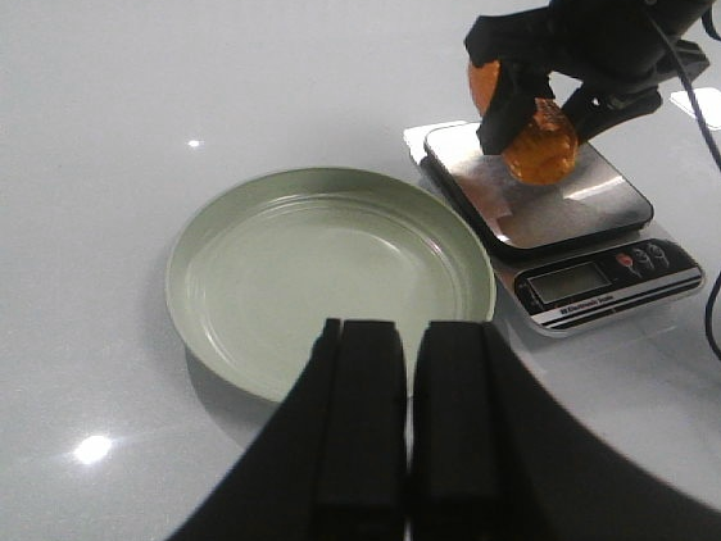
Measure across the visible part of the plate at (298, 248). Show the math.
Real size ≈ 19.6 cm
Opposite edges: (168, 308), (481, 247)
Size in the image = √((481 - 168)² + (308 - 247)²) = 319 px
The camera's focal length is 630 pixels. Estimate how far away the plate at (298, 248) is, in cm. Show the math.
Distance from the camera = focal length · real size / size in the image = 630 · 19.6 / 319 = 38.7 cm
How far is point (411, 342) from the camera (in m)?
0.379
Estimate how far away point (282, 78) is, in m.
0.599
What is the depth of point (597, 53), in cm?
33.2
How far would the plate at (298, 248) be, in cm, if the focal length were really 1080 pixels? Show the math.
Distance from the camera = focal length · real size / size in the image = 1080 · 19.6 / 319 = 66.4 cm
